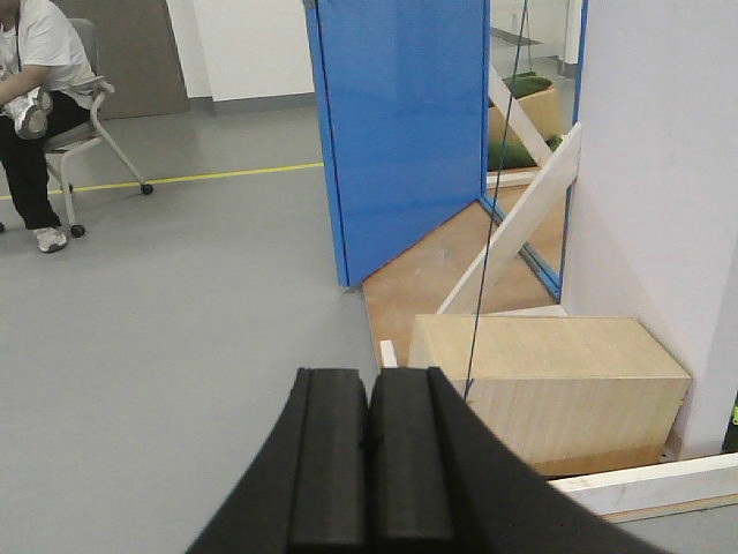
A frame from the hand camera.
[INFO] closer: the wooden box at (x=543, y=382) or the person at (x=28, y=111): The wooden box.
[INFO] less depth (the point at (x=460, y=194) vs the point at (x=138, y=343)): The point at (x=138, y=343).
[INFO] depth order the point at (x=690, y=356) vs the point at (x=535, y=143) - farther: The point at (x=535, y=143).
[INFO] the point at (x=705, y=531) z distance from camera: 1.1 m.
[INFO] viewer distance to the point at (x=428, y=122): 2.0 m.
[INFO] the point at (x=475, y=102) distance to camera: 2.3 m.
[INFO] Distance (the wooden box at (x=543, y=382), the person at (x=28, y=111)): 2.2 m.
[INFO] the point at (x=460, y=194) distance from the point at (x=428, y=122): 0.4 m.
